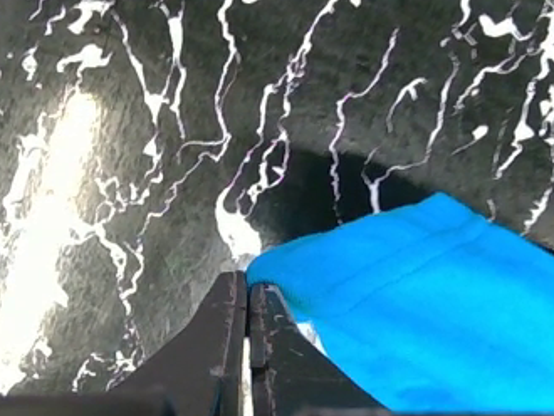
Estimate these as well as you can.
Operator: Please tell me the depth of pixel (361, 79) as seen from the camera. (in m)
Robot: 0.297 m.
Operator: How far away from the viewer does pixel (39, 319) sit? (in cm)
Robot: 29.8 cm.
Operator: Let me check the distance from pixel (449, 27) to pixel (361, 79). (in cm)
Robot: 4.6 cm.
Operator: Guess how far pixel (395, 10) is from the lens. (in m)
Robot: 0.294 m.
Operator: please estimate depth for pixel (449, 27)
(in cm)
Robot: 29.8 cm.
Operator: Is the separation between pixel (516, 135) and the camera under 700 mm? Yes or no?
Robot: Yes.
